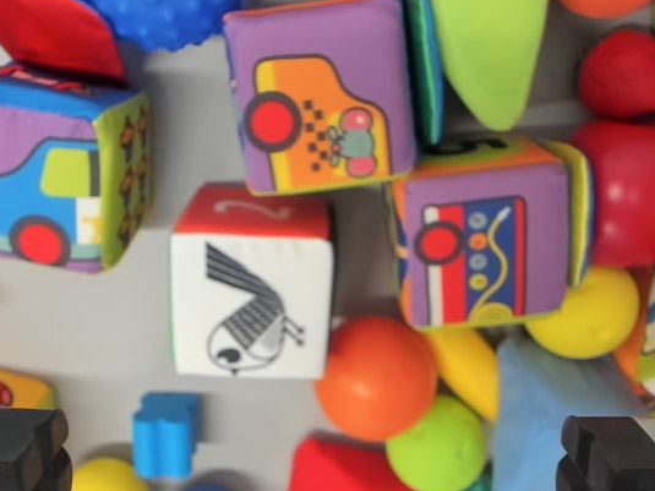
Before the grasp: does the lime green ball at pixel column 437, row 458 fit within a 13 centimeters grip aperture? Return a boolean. true
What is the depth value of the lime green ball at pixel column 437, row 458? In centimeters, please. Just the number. 36.5
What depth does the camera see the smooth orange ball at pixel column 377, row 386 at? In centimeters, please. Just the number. 33.7
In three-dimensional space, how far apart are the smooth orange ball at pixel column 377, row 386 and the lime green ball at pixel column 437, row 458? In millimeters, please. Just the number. 67
